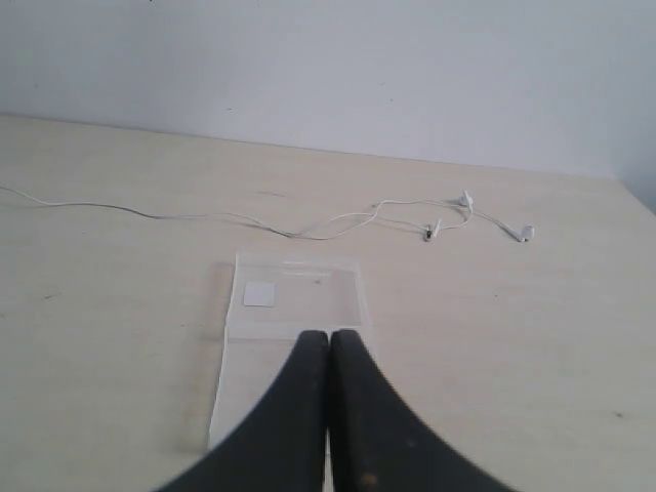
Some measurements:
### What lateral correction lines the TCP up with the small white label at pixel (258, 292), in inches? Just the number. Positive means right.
-2.2

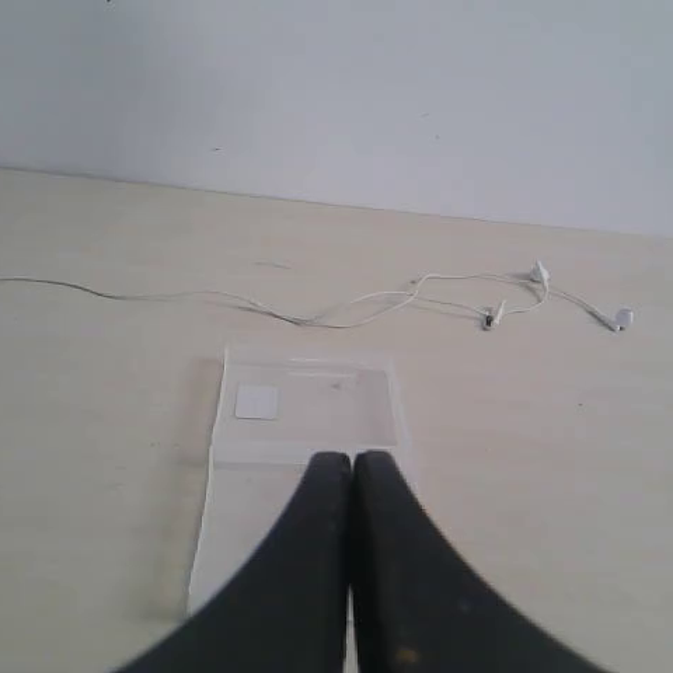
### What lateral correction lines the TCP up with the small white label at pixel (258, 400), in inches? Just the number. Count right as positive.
-2.1

